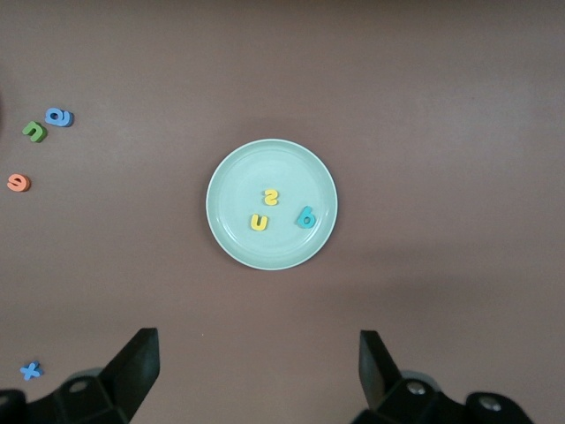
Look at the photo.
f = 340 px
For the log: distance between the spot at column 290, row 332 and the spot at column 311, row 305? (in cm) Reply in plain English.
Taking depth into account, the spot at column 290, row 332 and the spot at column 311, row 305 are 5.8cm apart.

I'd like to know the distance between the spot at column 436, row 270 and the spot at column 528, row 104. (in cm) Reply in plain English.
The spot at column 436, row 270 and the spot at column 528, row 104 sit about 31.0cm from each other.

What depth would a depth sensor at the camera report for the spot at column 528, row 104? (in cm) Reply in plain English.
From the lens, the spot at column 528, row 104 is about 55.4cm away.

